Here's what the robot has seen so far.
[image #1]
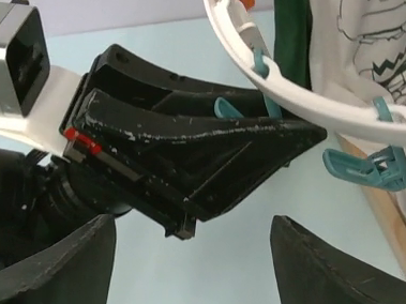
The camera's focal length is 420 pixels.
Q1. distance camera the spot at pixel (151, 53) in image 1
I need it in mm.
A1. around 808 millimetres

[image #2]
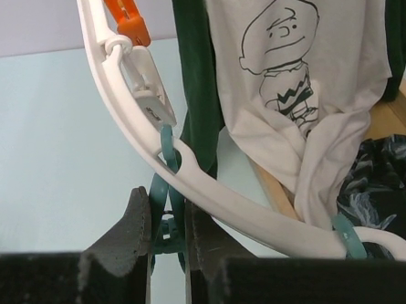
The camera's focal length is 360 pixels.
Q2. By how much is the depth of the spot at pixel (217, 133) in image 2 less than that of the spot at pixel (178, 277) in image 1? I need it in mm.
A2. 129 millimetres

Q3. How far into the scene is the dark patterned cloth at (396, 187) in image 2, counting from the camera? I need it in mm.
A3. around 430 millimetres

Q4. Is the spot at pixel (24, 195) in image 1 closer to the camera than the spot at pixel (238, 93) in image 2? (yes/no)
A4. yes

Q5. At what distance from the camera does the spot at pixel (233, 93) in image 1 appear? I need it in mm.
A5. around 252 millimetres

